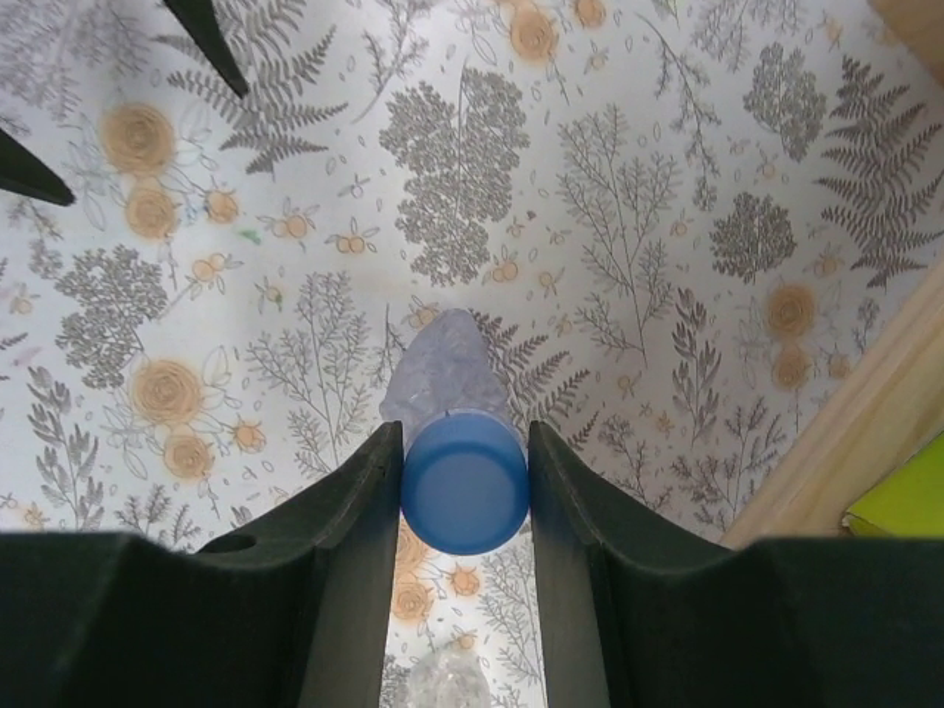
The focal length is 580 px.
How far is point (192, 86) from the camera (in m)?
0.326
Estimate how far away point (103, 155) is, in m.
0.325
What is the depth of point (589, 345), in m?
0.382
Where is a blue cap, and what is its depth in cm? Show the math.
Pixel: (463, 494)
Edge pixels: (465, 413), (465, 553)
Span in the image = 553 - 413 = 140 px
Physical span ≈ 3.4 cm
Distance from the camera = focal length · physical span / span in the image = 580 · 3.4 / 140 = 14.1 cm
